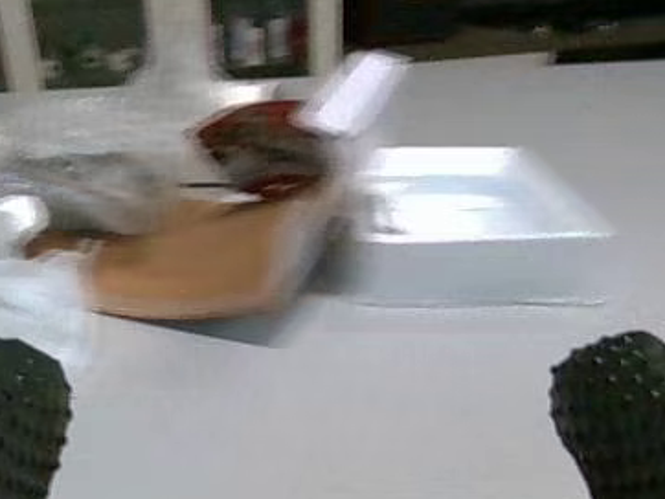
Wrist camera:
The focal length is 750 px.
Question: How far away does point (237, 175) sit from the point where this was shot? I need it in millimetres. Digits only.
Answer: 397

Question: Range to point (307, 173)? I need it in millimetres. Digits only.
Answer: 388

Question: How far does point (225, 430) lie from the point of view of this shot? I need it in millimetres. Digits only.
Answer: 230

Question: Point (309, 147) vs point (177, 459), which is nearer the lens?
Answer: point (177, 459)

